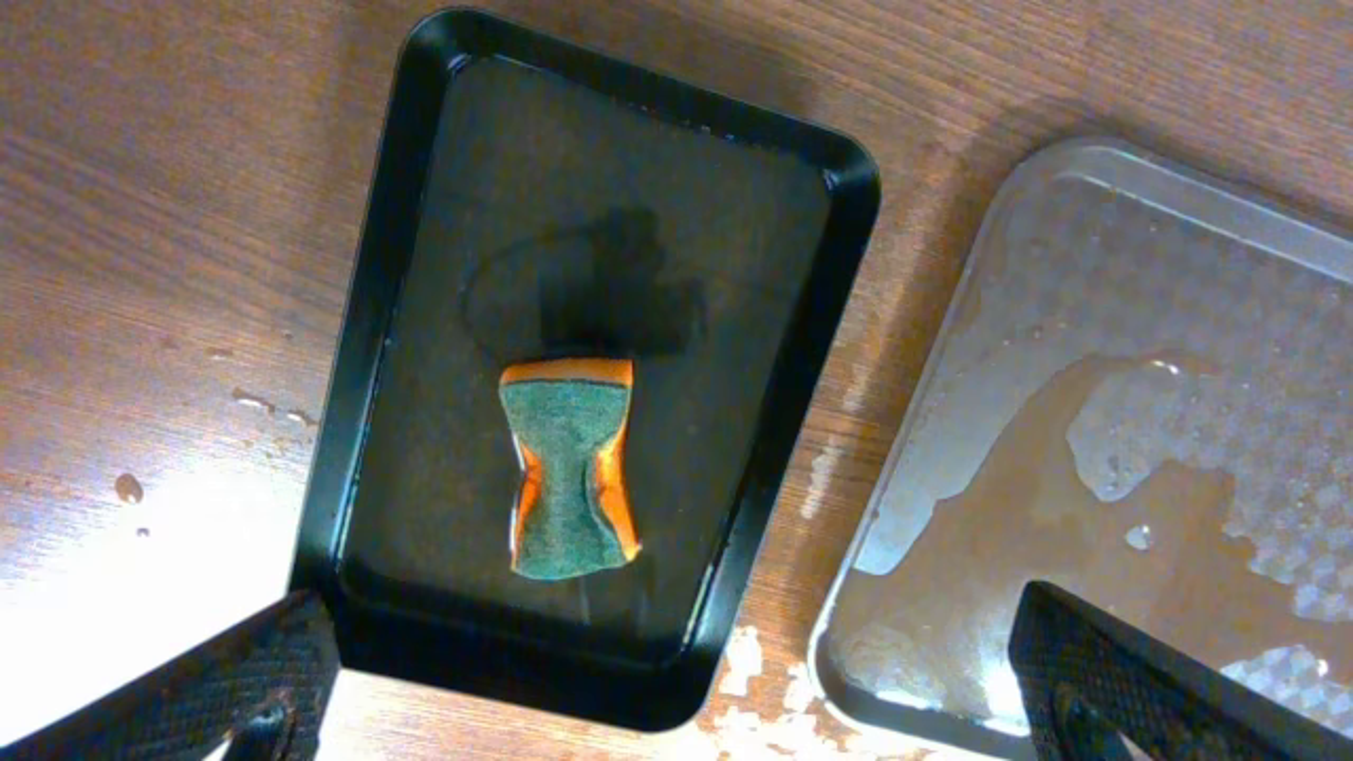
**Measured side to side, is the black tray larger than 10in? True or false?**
False

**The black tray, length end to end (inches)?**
Roughly 10.9in

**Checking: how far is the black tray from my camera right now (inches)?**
Roughly 11.8in

